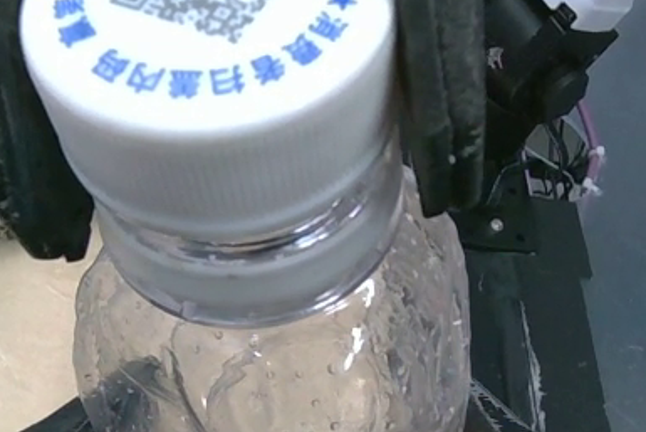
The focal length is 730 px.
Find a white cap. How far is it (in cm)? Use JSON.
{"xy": [208, 9], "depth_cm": 5.4}
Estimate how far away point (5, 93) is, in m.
0.057
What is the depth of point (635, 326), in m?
0.519
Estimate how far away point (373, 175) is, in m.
0.065
